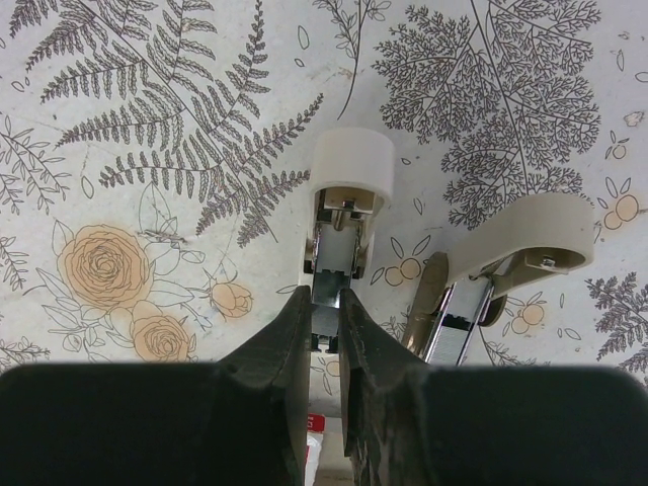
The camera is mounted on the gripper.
Looking through the camera, the point at 38,342 is about 18.3 cm away.
Looking through the camera, the grey metal strip @ 326,317 is about 16.2 cm away.
Looking through the camera, the white stapler @ 349,167 is about 9.4 cm away.
